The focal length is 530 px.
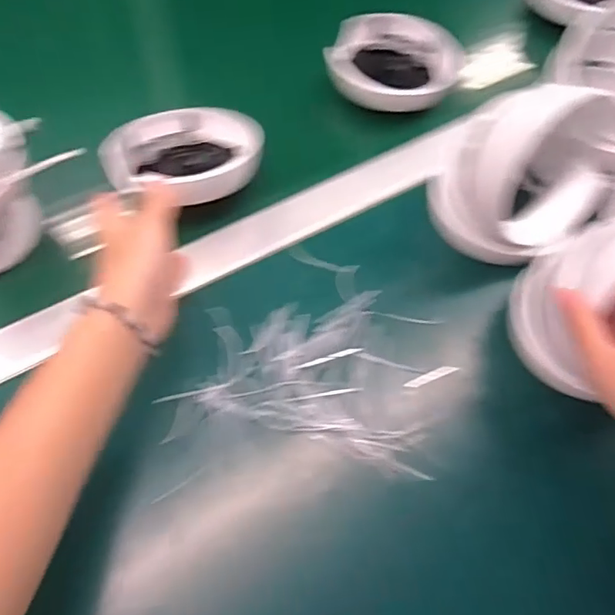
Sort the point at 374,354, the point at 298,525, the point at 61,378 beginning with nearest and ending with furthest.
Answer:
the point at 61,378, the point at 298,525, the point at 374,354

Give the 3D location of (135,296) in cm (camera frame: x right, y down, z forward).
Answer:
(-9.8, -0.6, 30.0)

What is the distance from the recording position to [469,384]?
38.6 cm

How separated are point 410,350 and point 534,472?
11.9 cm

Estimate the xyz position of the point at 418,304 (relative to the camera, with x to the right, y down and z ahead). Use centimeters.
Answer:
(9.0, -0.3, 43.0)

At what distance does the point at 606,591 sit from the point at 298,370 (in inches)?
9.43

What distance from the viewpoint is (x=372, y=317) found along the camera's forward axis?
1.338 ft

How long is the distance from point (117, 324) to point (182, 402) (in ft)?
0.304

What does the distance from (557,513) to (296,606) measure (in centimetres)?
18.3

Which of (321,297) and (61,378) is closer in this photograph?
(61,378)

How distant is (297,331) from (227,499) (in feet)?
0.423

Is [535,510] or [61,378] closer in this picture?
[61,378]

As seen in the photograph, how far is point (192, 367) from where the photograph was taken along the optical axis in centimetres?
37.8

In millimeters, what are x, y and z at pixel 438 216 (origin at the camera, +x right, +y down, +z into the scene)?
(109, -75, 438)

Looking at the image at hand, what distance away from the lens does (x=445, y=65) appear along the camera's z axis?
52.2 centimetres

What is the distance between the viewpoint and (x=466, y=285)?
0.426m

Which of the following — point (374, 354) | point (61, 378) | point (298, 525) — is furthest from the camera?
point (374, 354)

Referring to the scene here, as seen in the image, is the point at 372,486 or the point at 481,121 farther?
the point at 481,121

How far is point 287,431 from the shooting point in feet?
1.188

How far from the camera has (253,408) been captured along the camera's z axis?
0.365 metres

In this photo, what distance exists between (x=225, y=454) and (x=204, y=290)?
12.8 centimetres

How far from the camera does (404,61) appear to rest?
1.746 ft

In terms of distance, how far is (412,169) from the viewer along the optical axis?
0.439 metres
